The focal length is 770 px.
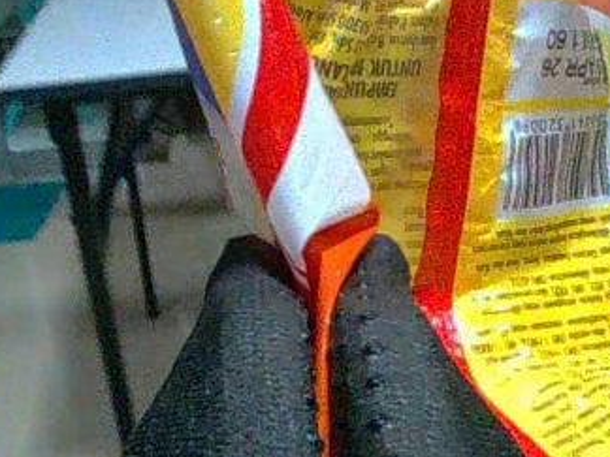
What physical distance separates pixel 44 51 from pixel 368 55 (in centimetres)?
78.9

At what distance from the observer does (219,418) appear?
6.2 centimetres

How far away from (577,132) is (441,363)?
0.082m

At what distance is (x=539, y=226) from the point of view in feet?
0.460

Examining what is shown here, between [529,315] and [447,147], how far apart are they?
34mm

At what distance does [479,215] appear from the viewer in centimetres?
13.5

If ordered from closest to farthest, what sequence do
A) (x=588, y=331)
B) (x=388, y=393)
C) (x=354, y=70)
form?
(x=388, y=393), (x=354, y=70), (x=588, y=331)

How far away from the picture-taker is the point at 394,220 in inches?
5.10

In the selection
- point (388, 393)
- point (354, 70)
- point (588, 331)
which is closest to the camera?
point (388, 393)

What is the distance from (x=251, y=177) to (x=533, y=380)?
0.071 m

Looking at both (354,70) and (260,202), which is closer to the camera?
(260,202)

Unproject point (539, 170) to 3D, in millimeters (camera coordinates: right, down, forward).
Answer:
(41, -10, 137)

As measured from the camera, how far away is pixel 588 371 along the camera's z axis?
133mm

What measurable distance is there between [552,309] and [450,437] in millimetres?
84

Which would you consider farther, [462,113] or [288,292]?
[462,113]

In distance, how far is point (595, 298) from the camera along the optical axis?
0.142m

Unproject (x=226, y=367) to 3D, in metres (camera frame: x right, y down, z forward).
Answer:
(-0.007, 0.012, 0.066)

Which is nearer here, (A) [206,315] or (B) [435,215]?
(A) [206,315]

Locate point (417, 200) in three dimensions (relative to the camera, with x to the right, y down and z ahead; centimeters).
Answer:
(1.9, -0.5, 13.0)

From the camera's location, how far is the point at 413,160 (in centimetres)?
12.9

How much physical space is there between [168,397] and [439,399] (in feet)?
0.077

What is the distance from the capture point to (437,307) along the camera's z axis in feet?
0.446

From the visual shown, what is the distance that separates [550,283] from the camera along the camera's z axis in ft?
0.463
